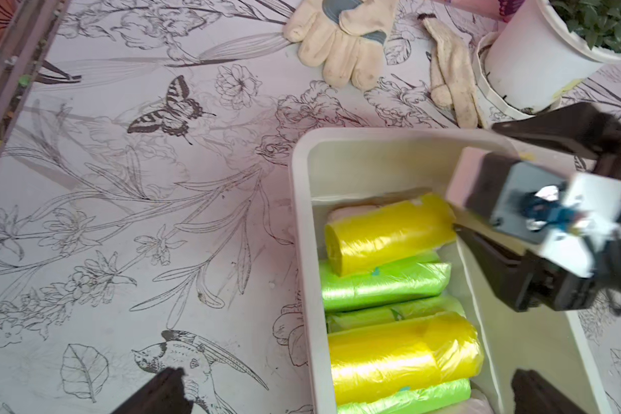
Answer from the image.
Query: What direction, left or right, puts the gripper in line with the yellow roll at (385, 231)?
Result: right
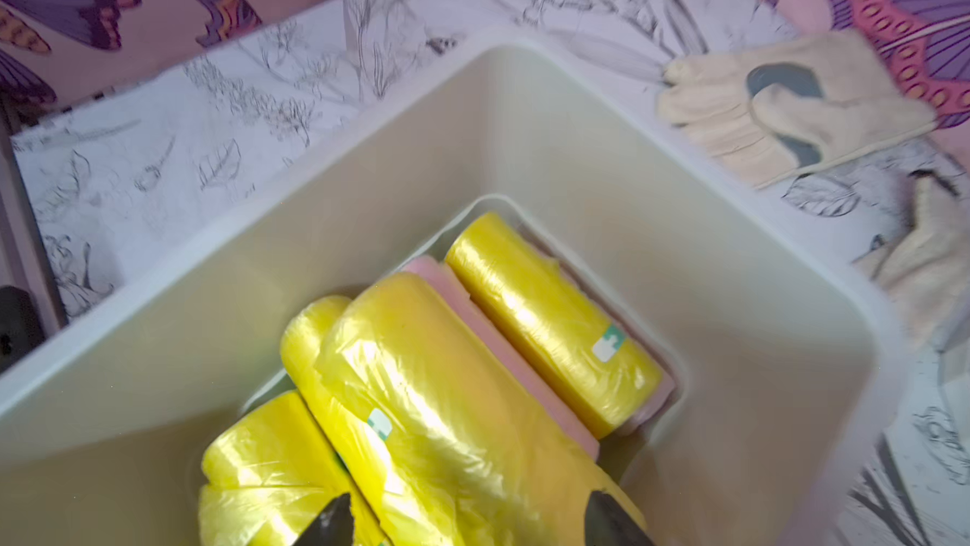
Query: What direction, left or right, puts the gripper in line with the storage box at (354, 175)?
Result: left
